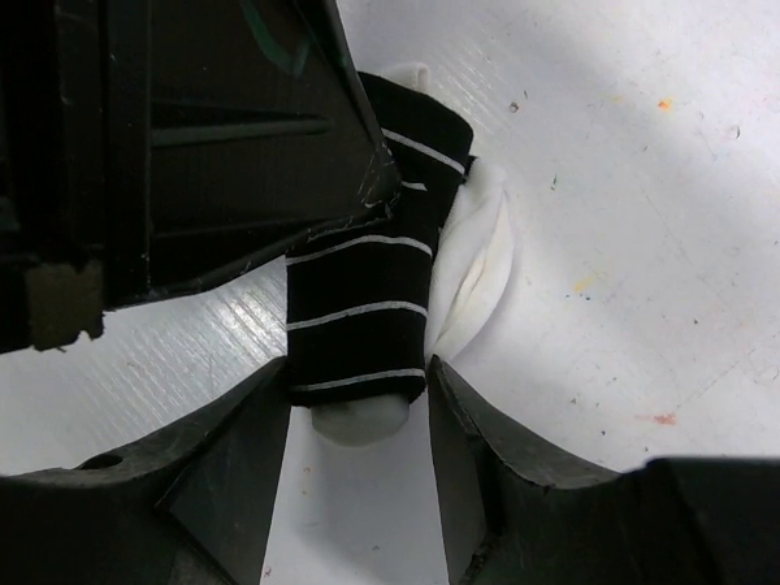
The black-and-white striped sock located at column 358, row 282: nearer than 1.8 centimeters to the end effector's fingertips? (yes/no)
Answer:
no
